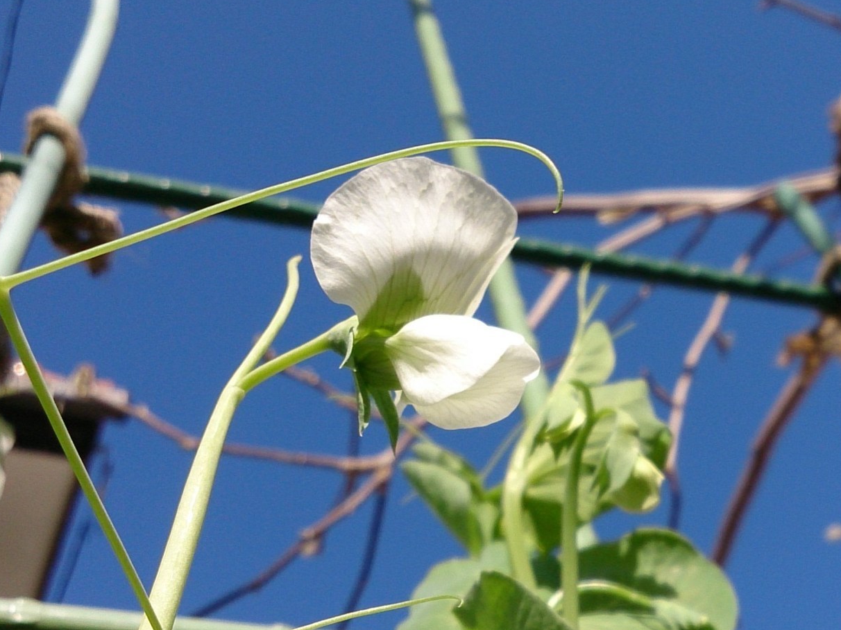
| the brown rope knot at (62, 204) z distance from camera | 536 mm |
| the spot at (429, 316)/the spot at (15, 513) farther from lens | The spot at (15, 513) |
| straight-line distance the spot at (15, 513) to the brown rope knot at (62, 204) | 101 mm |
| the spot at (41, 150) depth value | 511 mm |
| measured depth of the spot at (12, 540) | 540 mm |
